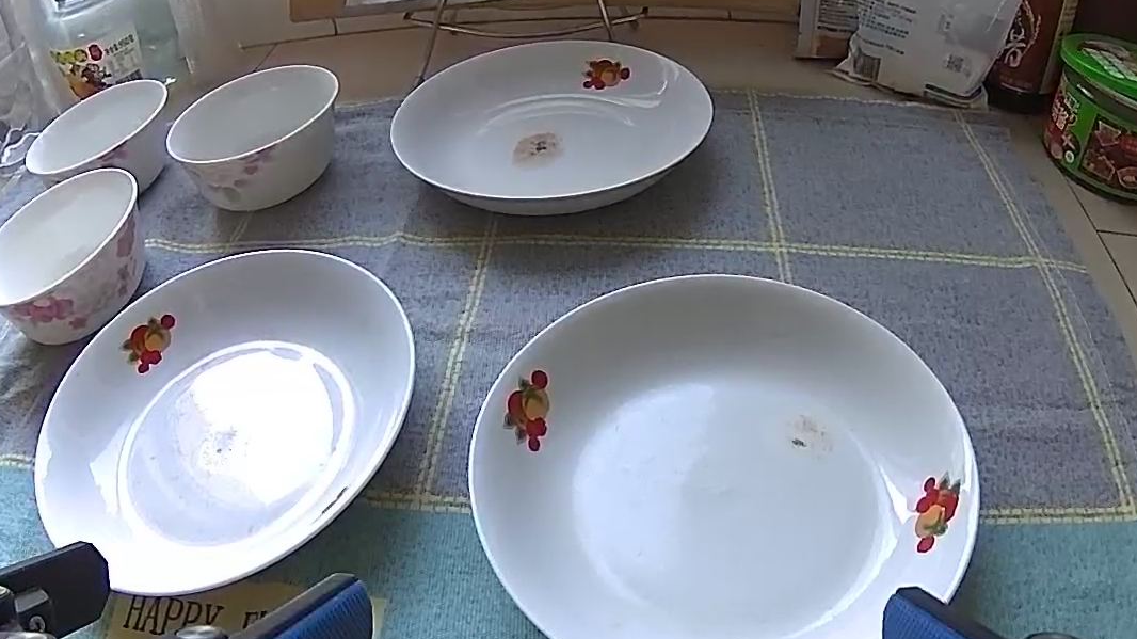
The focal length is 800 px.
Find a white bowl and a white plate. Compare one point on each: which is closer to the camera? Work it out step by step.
White bowl: pixel (55, 248), depth ≈ 36.4 cm
White plate: pixel (707, 522), depth ≈ 28.5 cm
Compare the depths: 28.5 < 36.4
Answer: white plate
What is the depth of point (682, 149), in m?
0.398
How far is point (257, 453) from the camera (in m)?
0.305
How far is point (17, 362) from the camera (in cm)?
34.3
